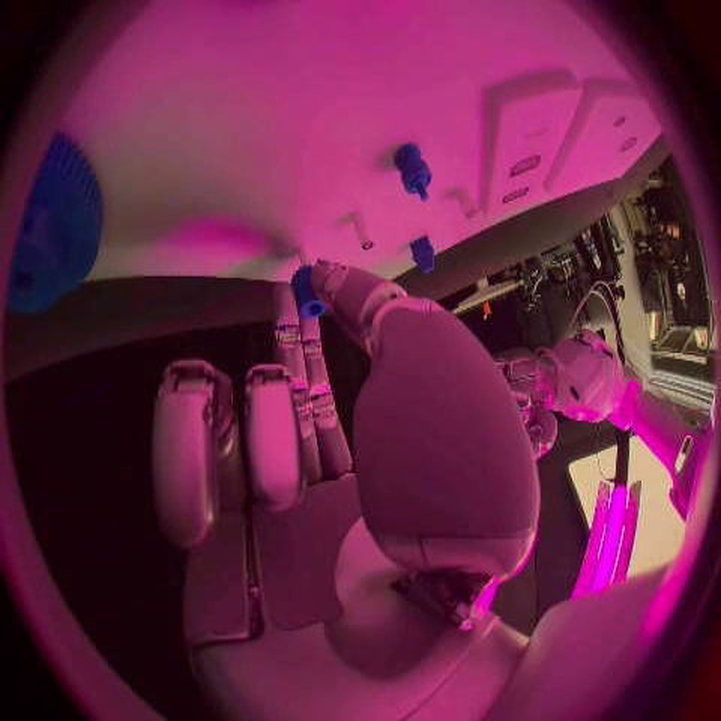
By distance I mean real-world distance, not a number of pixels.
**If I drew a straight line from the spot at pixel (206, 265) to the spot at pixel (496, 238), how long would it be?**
31.9 cm

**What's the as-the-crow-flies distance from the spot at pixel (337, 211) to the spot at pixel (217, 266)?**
7.5 cm

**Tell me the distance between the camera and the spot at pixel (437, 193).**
11.0 cm

